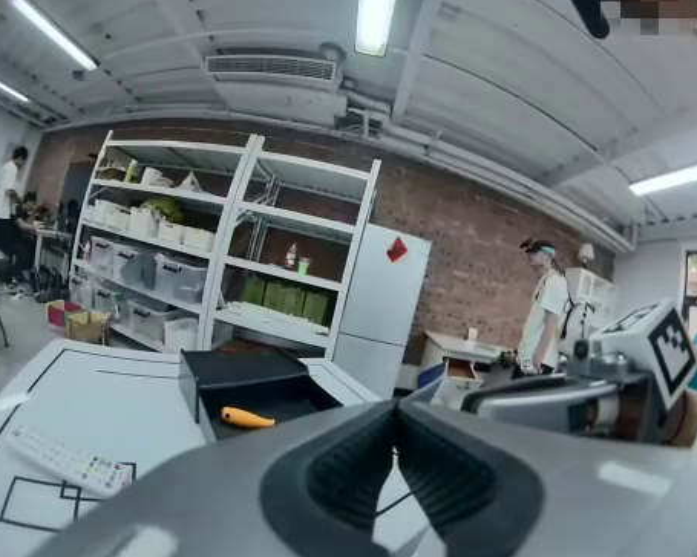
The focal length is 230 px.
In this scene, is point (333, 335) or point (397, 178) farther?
point (397, 178)

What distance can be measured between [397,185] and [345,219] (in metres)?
0.665

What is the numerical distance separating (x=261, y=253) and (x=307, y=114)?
1.493 m

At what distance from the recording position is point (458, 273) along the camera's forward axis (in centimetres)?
229.6

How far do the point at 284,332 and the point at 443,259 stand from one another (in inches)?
67.61

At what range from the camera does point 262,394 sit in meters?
0.431

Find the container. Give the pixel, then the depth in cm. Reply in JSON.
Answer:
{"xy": [238, 366], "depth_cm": 44.6}

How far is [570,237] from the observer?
2.237 metres

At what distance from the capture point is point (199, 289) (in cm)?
174.3

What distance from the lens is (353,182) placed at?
1.825 m

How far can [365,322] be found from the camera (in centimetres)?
168.5

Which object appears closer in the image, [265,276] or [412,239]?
[412,239]

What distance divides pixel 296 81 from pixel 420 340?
278.6 cm

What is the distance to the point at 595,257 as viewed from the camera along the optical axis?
7.310 feet

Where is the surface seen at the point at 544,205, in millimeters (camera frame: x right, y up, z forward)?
(2250, 893, 2058)

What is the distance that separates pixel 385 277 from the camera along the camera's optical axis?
5.515 ft

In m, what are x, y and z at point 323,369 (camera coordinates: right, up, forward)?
(-0.084, -0.294, 0.722)

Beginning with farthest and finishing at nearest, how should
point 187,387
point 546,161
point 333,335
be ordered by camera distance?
point 546,161 > point 333,335 > point 187,387
